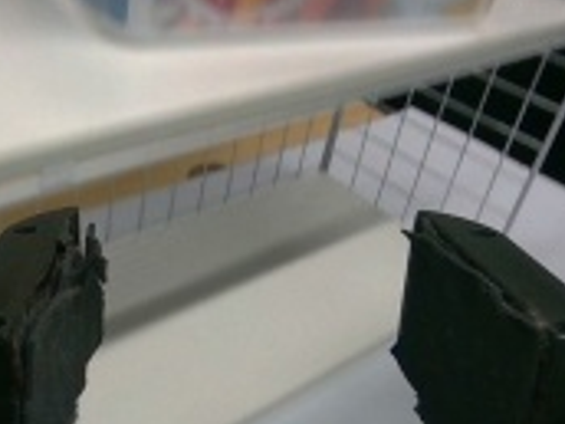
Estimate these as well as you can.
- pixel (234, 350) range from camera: 39.6 cm.
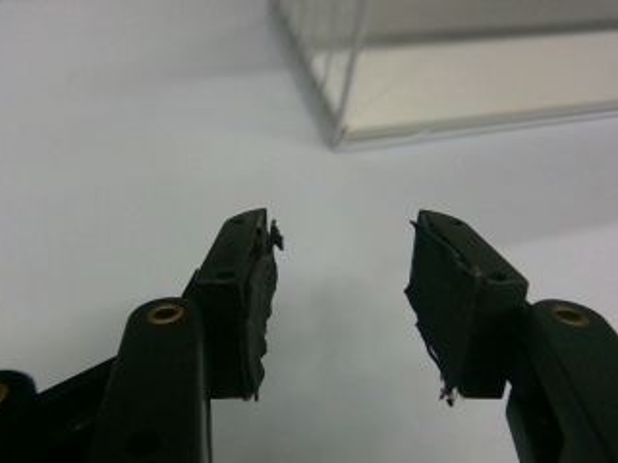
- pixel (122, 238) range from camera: 20.5 cm.
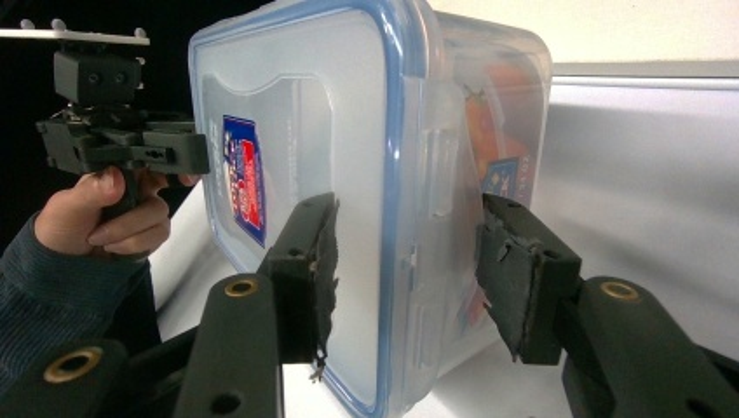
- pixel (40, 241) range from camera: 27.2 cm.
